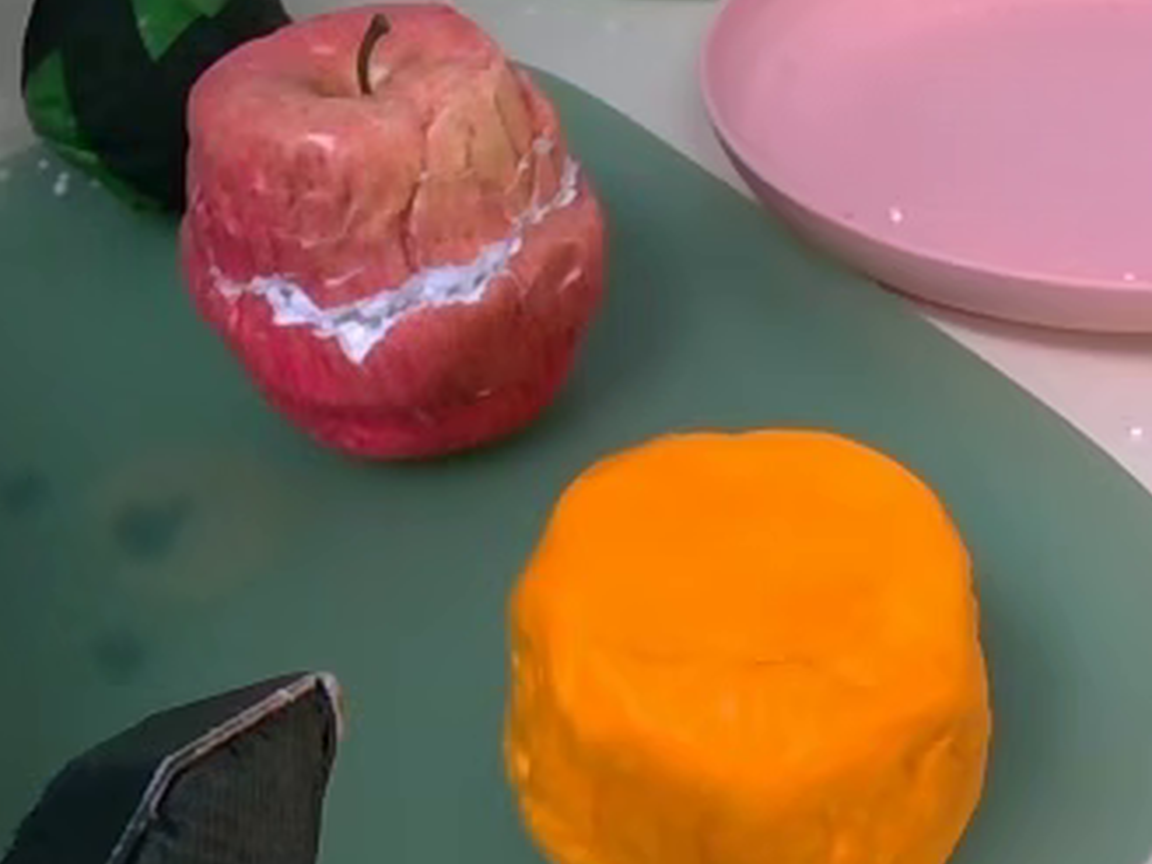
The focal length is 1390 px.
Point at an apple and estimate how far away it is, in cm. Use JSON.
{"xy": [393, 236], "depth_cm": 22.8}
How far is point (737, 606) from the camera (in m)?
0.17
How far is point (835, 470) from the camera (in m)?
0.18
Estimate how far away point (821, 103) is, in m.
0.35
